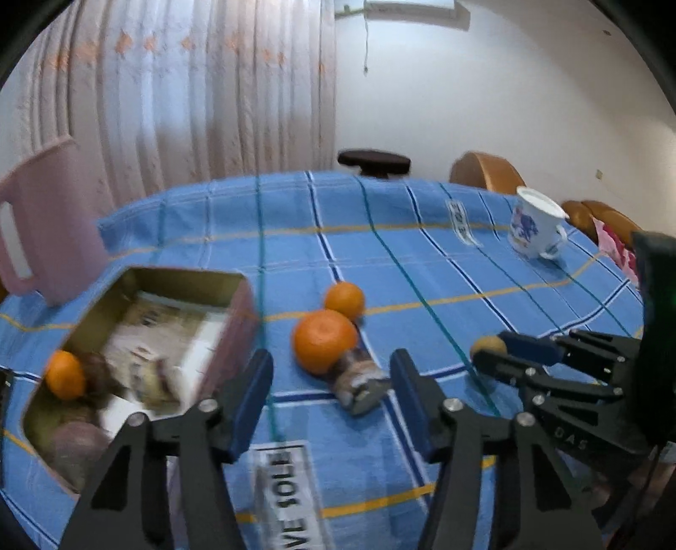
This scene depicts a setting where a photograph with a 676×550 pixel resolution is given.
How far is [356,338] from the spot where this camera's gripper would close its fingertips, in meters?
0.048

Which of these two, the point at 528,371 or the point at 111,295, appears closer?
the point at 528,371

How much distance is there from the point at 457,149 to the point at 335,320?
97.85 inches

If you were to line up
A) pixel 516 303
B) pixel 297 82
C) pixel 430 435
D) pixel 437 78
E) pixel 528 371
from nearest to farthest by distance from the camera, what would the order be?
1. pixel 430 435
2. pixel 528 371
3. pixel 516 303
4. pixel 297 82
5. pixel 437 78

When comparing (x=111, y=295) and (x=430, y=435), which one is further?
(x=111, y=295)

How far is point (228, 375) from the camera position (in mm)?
149

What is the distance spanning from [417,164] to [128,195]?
230.7 cm

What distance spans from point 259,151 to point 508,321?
1.566m

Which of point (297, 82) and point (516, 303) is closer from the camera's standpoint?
point (516, 303)

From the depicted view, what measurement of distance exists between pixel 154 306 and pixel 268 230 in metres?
0.183

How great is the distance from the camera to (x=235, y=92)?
0.972m

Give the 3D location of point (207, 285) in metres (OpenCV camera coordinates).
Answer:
(-0.105, -0.004, 0.203)

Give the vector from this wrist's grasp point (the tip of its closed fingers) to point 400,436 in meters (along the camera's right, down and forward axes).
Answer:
(0.044, 0.058, 0.010)

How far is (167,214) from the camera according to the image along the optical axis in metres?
0.320

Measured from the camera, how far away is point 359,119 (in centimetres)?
206.1

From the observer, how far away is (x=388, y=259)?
300 mm

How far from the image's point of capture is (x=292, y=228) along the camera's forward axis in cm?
34.4

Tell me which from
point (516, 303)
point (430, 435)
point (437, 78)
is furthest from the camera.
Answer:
point (437, 78)

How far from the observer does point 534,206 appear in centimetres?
28.7

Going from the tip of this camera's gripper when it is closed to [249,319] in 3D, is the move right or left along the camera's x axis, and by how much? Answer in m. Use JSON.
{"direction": "left", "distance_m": 0.061}

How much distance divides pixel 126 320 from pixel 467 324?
33.3 centimetres

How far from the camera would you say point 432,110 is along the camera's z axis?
1801mm

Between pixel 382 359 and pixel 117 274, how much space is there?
0.837ft

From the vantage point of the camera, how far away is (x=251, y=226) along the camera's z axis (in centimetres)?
33.8

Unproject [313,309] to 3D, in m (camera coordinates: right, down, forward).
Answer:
(-0.016, 0.018, 0.230)

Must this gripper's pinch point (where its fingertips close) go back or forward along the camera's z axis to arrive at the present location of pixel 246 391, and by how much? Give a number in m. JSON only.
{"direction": "back", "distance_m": 0.047}

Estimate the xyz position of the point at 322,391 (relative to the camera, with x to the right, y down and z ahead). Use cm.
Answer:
(-0.6, 6.9, 16.7)
